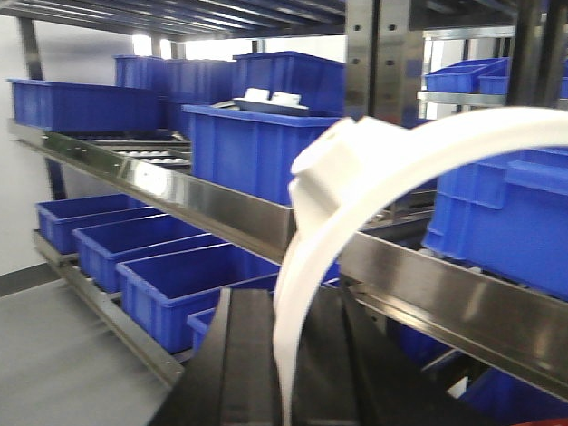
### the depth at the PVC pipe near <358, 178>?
about 8.5cm

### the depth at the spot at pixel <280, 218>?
about 75.8cm

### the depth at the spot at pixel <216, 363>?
about 8.6cm

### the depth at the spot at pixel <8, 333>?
about 213.3cm

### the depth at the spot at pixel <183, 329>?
about 134.8cm

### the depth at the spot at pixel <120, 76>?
about 208.2cm

